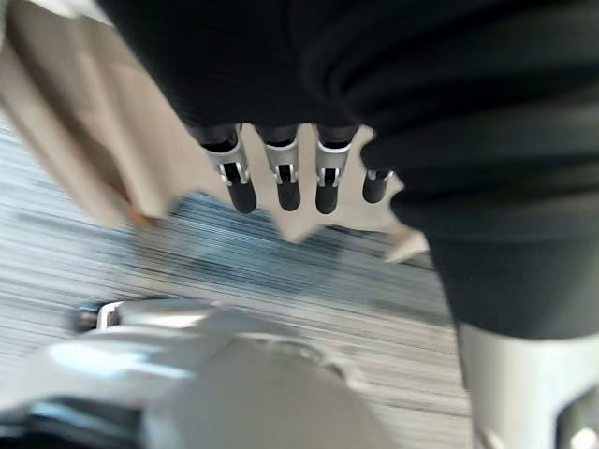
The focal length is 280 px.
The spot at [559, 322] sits 5.5 centimeters from the camera.
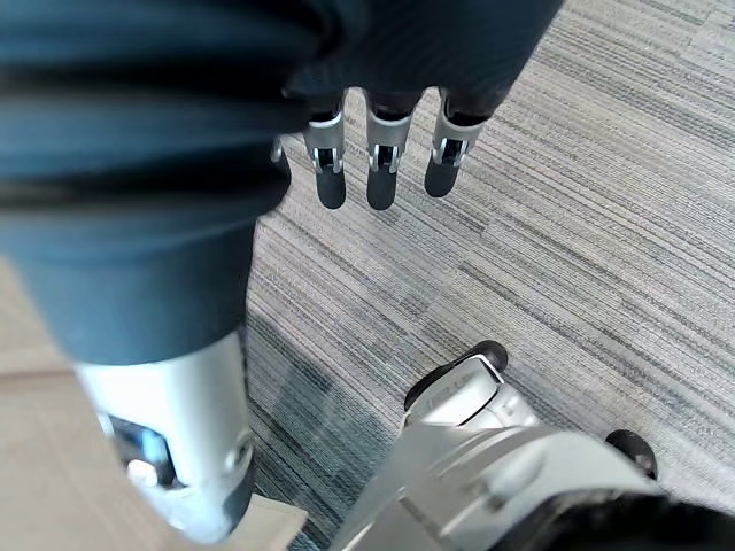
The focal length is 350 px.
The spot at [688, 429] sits 47.1 centimeters from the camera.
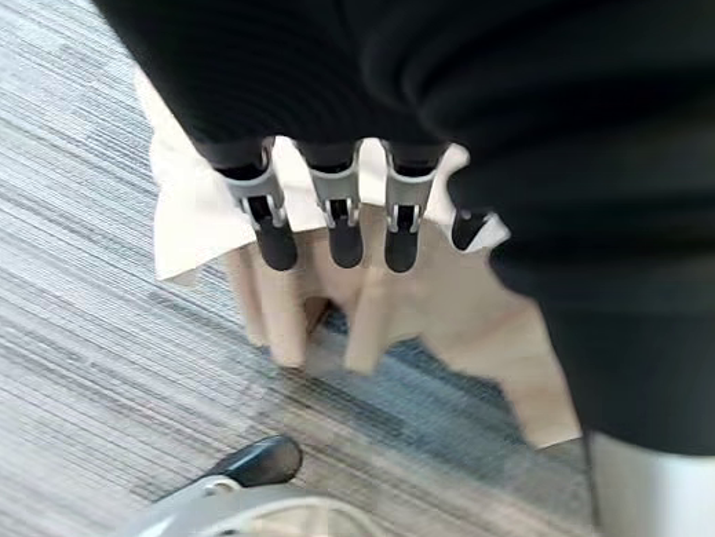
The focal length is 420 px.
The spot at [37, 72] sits 62.9 centimeters from the camera.
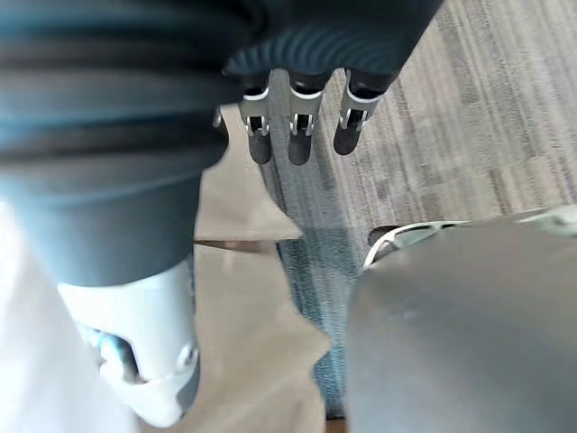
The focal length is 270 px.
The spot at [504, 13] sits 51.4 centimeters from the camera.
